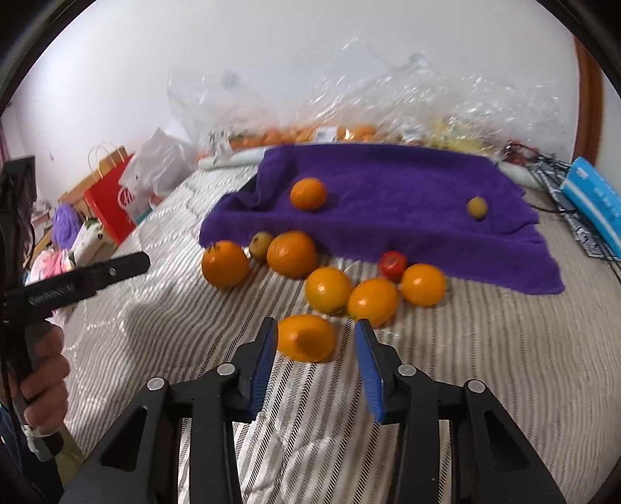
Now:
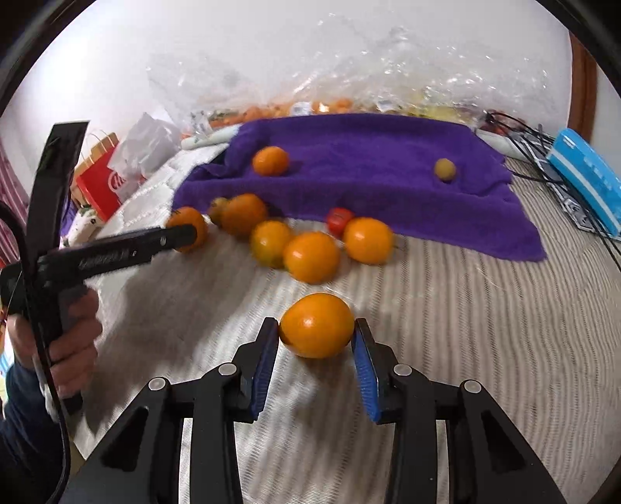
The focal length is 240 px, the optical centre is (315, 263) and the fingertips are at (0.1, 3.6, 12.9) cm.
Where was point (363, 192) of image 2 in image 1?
[413, 236]
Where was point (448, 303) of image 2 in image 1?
[489, 337]
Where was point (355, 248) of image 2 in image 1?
[411, 292]
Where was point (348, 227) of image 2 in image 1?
[406, 272]
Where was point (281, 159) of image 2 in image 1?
[319, 194]
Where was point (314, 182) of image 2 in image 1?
[362, 224]
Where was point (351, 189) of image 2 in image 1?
[400, 233]
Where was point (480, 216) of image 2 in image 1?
[511, 257]
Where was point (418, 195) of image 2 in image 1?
[458, 238]
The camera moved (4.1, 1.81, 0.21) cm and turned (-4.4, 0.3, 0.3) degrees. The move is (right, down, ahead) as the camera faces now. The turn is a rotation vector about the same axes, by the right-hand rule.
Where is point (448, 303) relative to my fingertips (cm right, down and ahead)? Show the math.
Match in image 1: (489, 337)
Lens distortion: too large to triangulate
Estimated depth ≈ 13.8 cm
Right of the camera ≈ 8.7 cm
Down from the camera ≈ 2.6 cm
Offset = (right, down, depth) - fingertips = (8.7, 2.6, 13.8) - (0.1, 3.6, 12.9) = (8.6, -1.0, 0.9) cm
If I closed now, would that point be between the fingertips? no
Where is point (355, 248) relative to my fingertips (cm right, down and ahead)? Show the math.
Match in image 1: (411, 292)
Lens distortion: too large to triangulate
Estimated depth ≈ 15.7 cm
Right of the camera = (x - centre x) · depth / focal length = (355 - 315) · 15.7 / 240 = 2.6 cm
Down from the camera = (y - centre y) · depth / focal length = (248 - 263) · 15.7 / 240 = -1.0 cm
Offset = (right, down, depth) - fingertips = (2.6, -1.0, 15.7) - (0.1, 3.6, 12.9) = (2.5, -4.6, 2.8) cm
If I closed now, would that point be between the fingertips? no
